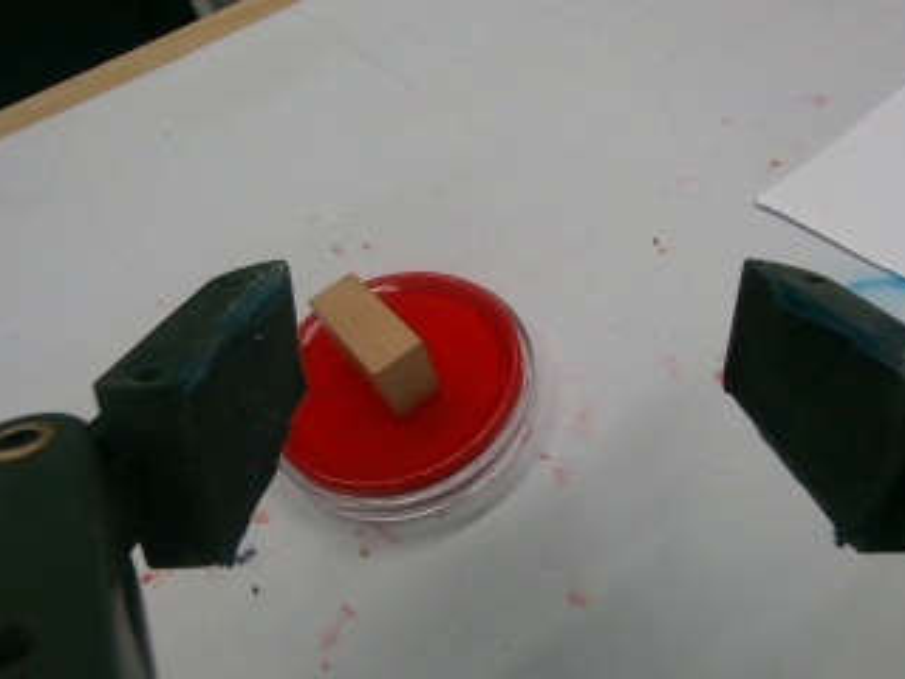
In reality, the small tan wooden block at [369, 343] is 0.6 inches wide.
The vector from the small tan wooden block at [369, 343] to the round red ink-filled dish at [468, 425] has a length of 1.3 inches.
The length of the small tan wooden block at [369, 343] is about 1.6 inches.
